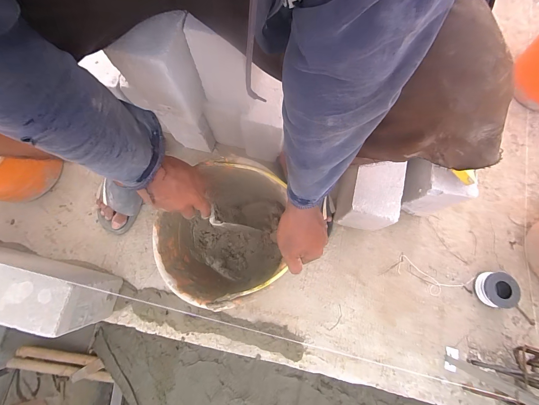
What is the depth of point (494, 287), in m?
0.670
